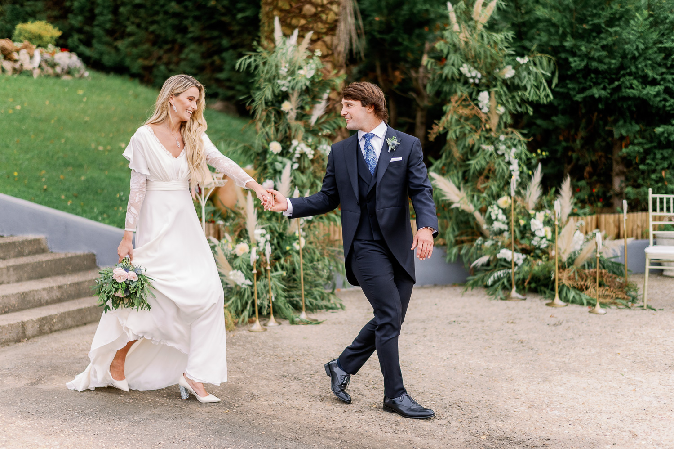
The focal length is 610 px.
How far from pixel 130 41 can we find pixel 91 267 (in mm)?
8865

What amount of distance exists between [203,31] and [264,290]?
920 cm

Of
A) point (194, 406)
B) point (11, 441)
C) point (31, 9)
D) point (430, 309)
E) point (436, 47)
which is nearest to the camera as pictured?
point (11, 441)

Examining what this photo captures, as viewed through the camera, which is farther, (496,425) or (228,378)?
(228,378)

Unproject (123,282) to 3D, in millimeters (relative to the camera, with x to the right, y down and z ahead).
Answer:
(-1188, 324, 3414)

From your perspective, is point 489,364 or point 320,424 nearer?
point 320,424

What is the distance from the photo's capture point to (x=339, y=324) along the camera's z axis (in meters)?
5.61

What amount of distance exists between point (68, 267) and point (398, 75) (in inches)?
276

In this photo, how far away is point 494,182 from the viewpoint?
276 inches

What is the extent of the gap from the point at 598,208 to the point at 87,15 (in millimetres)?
11512

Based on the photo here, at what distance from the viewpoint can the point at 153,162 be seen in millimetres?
3514

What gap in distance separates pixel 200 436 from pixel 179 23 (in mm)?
11895

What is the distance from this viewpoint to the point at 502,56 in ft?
23.2

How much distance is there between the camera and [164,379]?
3.78 m

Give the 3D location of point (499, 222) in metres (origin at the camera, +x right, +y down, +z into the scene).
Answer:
(1.77, -0.02, 6.69)

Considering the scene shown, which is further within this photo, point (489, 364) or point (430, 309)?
point (430, 309)

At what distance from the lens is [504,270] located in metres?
6.70

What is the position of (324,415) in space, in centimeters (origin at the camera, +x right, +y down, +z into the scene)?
(-7, 109, 352)

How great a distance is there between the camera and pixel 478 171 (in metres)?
7.21

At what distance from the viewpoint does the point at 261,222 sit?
19.3ft

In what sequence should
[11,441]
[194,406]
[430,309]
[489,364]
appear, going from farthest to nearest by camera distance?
[430,309] > [489,364] > [194,406] > [11,441]

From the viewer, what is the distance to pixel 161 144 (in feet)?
11.6

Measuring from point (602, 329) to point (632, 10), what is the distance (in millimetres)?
4529
